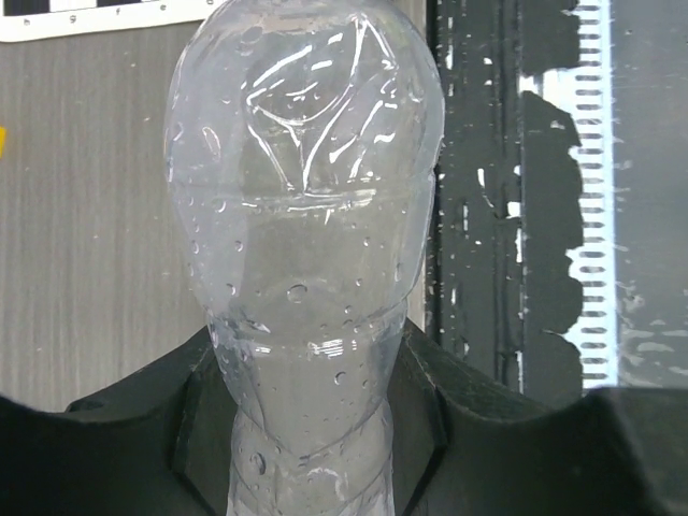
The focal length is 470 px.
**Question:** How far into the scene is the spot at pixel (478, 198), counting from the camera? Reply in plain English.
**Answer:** The depth of the spot at pixel (478, 198) is 0.351 meters.

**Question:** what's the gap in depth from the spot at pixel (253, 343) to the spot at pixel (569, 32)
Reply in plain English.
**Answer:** The spot at pixel (569, 32) sits deeper in the scene than the spot at pixel (253, 343), by 0.255 meters.

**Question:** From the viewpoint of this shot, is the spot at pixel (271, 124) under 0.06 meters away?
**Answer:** no

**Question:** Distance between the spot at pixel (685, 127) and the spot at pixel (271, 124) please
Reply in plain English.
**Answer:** The distance separating the spot at pixel (685, 127) and the spot at pixel (271, 124) is roughly 0.383 meters.

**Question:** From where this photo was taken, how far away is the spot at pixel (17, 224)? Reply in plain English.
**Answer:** Judging by eye, the spot at pixel (17, 224) is 0.345 meters from the camera.

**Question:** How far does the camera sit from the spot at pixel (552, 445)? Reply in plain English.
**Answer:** The camera is separated from the spot at pixel (552, 445) by 0.047 meters.

